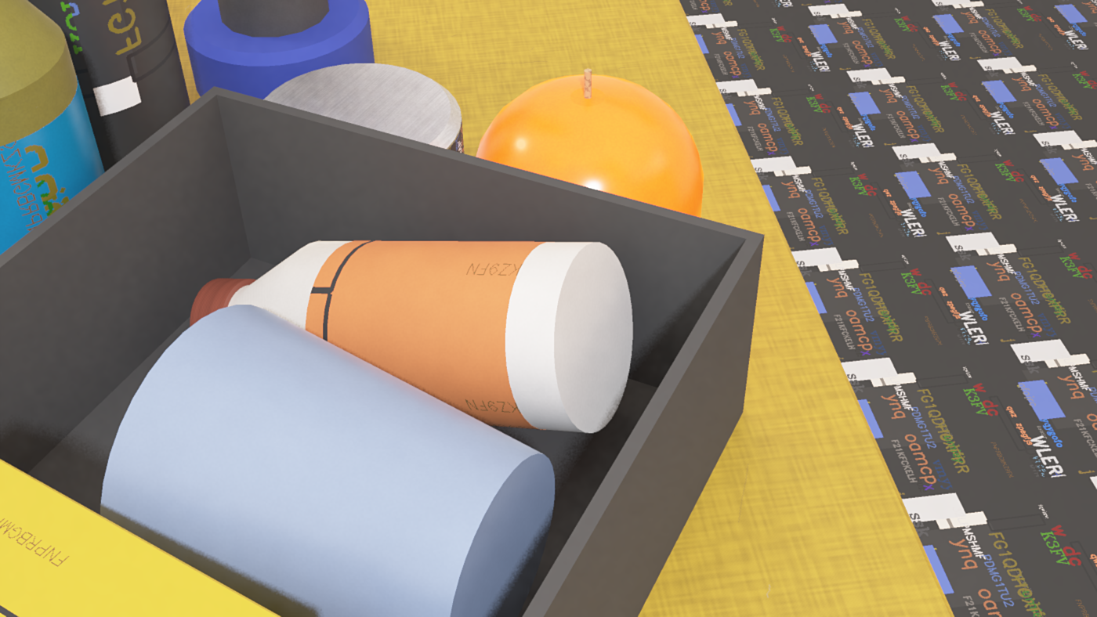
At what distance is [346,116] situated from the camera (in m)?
0.508

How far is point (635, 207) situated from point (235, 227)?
6.51 inches

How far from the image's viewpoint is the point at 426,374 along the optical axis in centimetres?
37.6

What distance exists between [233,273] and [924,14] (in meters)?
2.312

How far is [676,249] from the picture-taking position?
0.397m

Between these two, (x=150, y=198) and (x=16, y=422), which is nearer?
(x=16, y=422)

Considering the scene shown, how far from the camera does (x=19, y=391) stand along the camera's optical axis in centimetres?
39.8

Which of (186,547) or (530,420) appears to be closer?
(186,547)

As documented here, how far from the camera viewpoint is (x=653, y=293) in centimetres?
41.2

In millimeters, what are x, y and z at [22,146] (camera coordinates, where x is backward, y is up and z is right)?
(-399, 50, -162)

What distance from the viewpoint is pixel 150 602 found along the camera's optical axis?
0.942ft

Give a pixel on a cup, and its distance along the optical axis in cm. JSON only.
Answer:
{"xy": [324, 479], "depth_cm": 31.2}

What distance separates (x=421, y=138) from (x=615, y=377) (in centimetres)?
15.1

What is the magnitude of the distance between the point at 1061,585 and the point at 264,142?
1.338 meters

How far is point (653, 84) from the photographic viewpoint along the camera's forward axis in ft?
1.932

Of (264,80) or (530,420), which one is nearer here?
(530,420)

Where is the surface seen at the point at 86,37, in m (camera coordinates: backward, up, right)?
(-0.453, 0.095, -0.161)

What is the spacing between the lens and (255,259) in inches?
19.40
